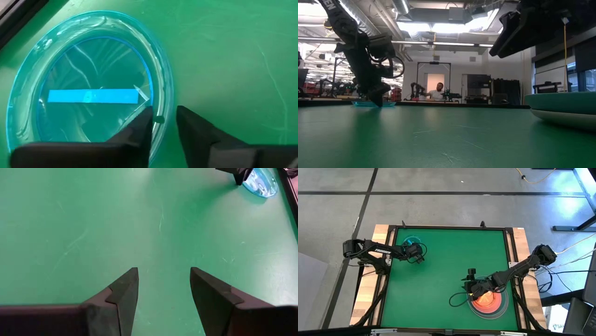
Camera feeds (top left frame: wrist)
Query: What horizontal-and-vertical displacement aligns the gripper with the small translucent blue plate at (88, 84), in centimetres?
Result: left 6.3 cm, then up 1.3 cm
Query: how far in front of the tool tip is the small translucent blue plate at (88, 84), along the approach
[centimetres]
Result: 2.5 cm
